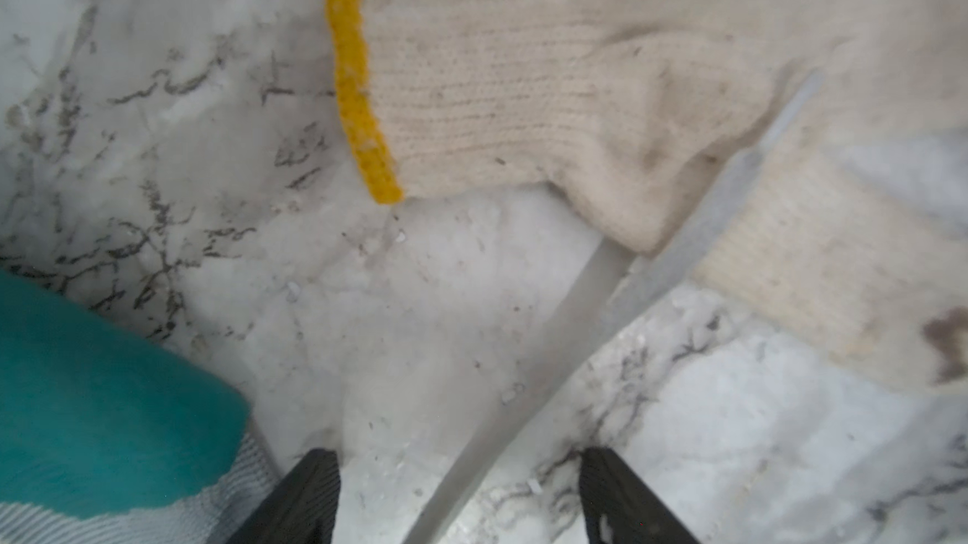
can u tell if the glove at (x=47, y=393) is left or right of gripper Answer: left
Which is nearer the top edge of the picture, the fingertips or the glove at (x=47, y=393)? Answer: the glove at (x=47, y=393)
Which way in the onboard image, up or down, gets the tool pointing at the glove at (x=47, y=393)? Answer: up
